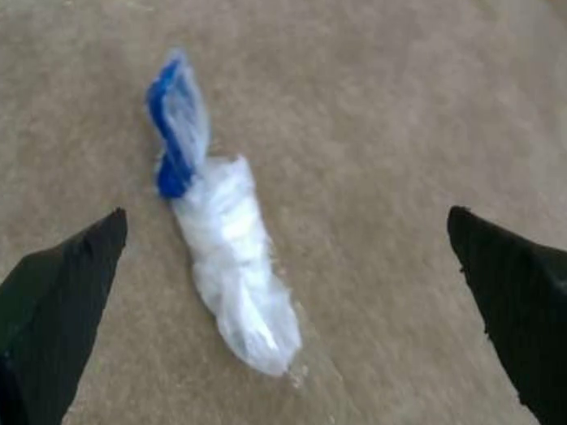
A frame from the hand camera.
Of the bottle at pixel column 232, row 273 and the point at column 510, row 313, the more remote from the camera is the bottle at pixel column 232, row 273.
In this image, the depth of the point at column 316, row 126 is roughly 38 cm.
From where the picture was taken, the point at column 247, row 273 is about 27 cm away.
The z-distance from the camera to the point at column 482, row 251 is 11 cm.
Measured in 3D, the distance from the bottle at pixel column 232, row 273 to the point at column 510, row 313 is 19 cm.
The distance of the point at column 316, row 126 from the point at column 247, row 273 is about 16 cm.
